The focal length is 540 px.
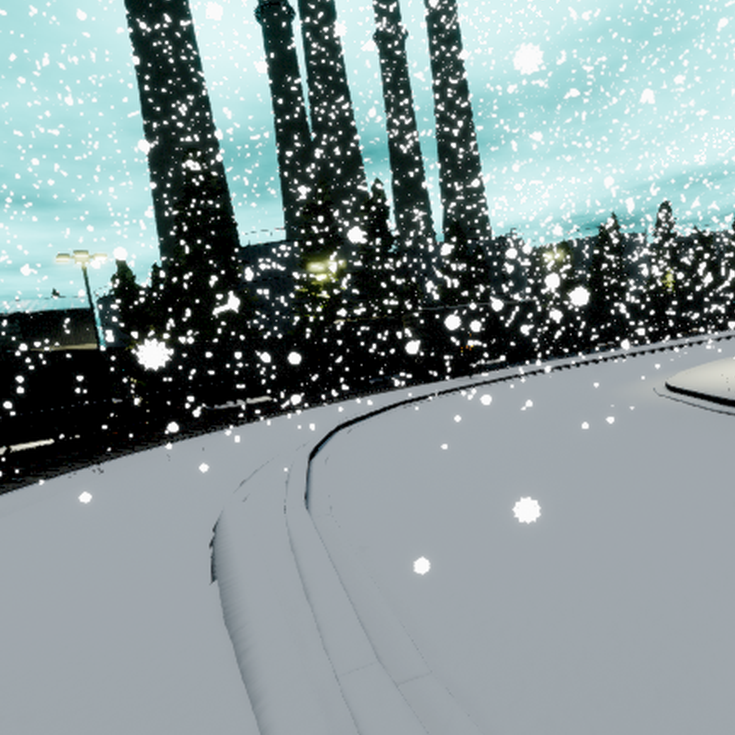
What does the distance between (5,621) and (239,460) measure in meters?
8.83

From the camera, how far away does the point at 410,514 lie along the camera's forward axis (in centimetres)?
828

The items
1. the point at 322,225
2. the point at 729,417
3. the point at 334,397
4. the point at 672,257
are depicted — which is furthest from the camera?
the point at 672,257

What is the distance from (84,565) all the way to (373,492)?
15.5ft

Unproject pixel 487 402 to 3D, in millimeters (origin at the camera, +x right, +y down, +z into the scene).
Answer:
(1653, 499, 7308)

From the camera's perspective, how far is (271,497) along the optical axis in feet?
32.1

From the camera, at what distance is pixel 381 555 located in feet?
22.1

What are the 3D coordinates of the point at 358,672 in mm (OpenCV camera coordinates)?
(-62, 2205, 3742)

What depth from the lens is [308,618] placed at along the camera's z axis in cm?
477

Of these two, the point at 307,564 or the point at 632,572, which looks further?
the point at 307,564

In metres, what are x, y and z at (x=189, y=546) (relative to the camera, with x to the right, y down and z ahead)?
(-2.43, 2.50, 7.50)

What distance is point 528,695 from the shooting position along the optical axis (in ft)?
11.8

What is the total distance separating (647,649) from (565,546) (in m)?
2.22

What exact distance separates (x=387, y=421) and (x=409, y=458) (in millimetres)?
8069

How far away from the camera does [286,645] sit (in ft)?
14.0

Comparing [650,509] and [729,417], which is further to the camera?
[729,417]

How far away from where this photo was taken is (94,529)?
9.28m

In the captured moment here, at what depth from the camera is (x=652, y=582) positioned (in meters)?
4.89

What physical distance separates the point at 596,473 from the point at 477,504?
2.36 meters

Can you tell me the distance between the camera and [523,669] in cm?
389

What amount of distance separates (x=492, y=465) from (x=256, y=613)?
6904 millimetres

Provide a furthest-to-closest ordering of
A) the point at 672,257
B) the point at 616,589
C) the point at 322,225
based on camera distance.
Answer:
the point at 672,257 > the point at 322,225 > the point at 616,589

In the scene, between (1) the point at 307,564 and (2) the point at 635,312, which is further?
(2) the point at 635,312
